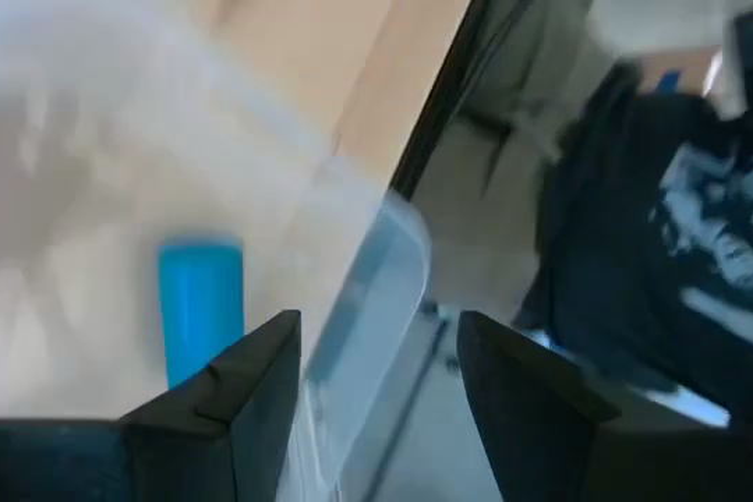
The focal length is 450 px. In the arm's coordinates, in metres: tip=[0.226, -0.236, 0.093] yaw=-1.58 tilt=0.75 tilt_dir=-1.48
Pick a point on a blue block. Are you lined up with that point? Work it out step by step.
Blue block: pixel (201, 304)
Going straight down, the gripper lands at: (193, 248)
Error right in the image ≈ -0.003 m
Error up in the image ≈ -0.021 m
Image right, in the arm's axes = (cos(yaw), sin(yaw)) = (cos(-1.58), sin(-1.58)) = (-0.009, -1.000)
Image up, in the arm's axes = (-sin(yaw), cos(yaw)) = (1.000, -0.009)
Move = error right × image right + error up × image up = -0.003 × (-0.009, -1.000) + (-0.021) × (1.000, -0.009) = (-0.021, 0.003) m
New position = tip + move = (0.226, -0.236) + (-0.021, 0.003) = (0.205, -0.233) m
Distance to move = √((-0.021)² + 0.003²) = 0.021 m
Lined up (within 0.02 m)? 0.021 ≥ 0.02, so no
